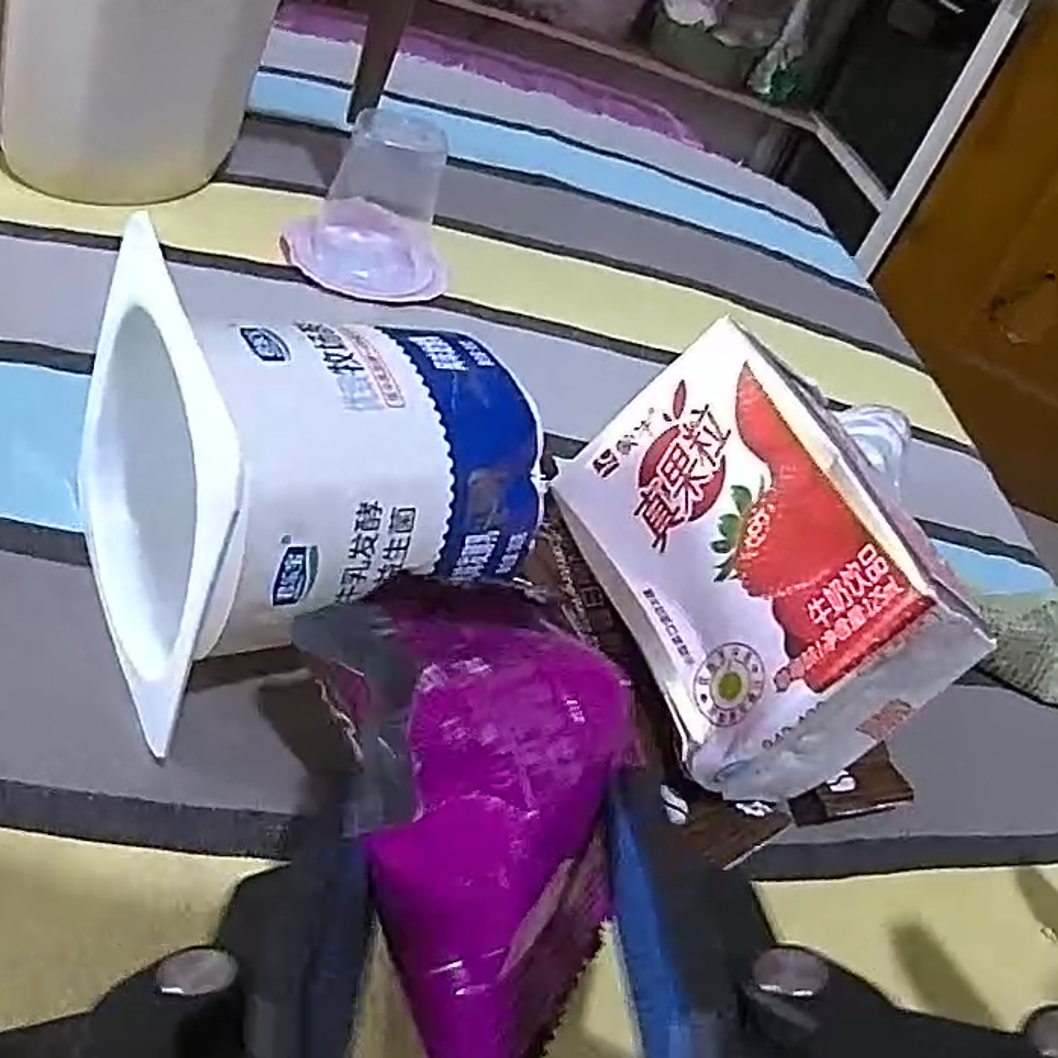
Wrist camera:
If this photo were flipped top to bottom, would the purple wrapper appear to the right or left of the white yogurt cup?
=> right
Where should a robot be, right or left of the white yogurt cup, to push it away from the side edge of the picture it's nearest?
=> left
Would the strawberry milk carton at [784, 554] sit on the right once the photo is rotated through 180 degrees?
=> no
